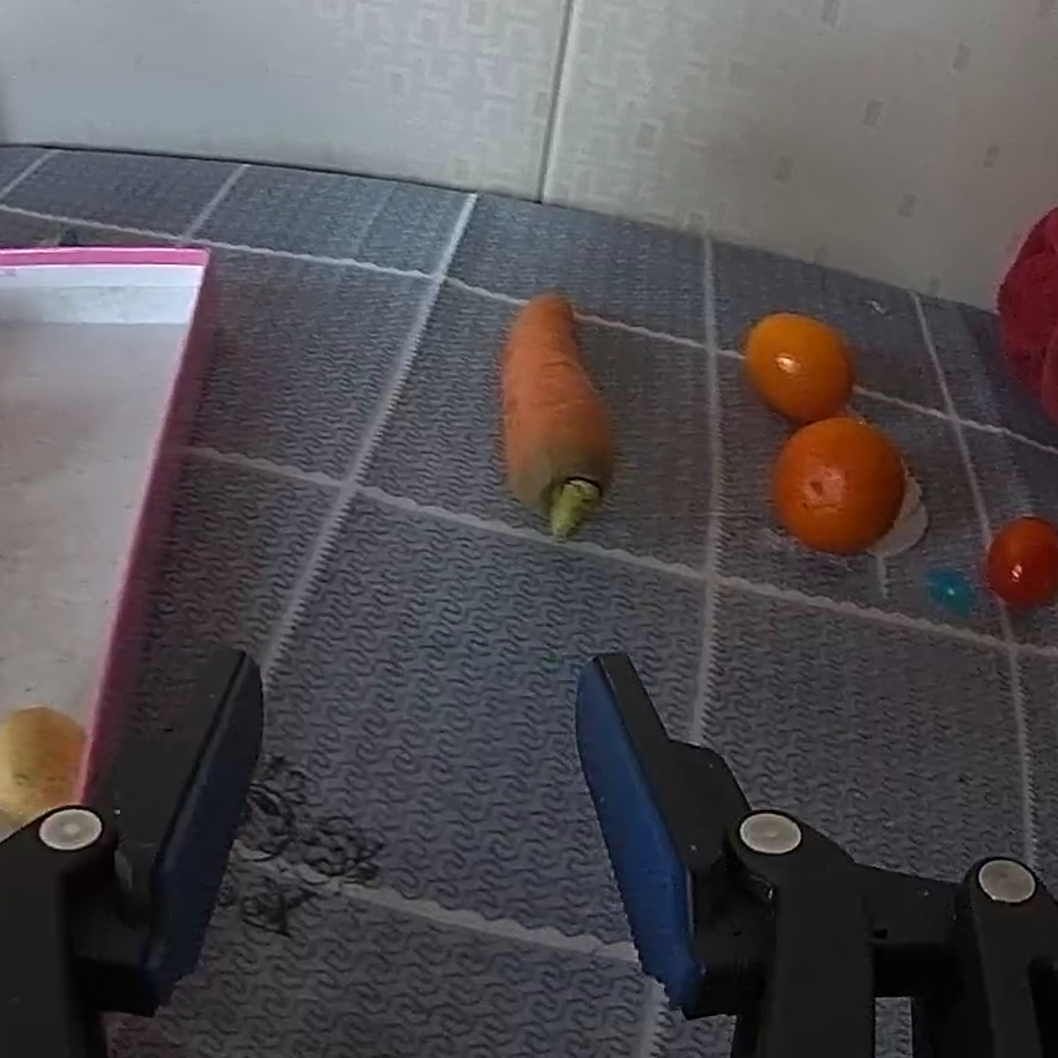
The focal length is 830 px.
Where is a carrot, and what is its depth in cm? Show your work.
Position in the image: (560, 458)
Opposite edges: (503, 420), (604, 409)
Span in the image = √((604 - 503)² + (420 - 409)²) = 102 px
Physical span ≈ 2.8 cm
Depth = focal length · physical span / span in the image = 830 · 2.8 / 102 = 22.8 cm
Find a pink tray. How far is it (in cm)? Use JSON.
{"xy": [51, 367], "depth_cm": 25.8}
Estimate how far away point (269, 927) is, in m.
0.149
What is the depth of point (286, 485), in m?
0.232
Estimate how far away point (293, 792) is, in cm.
17.1
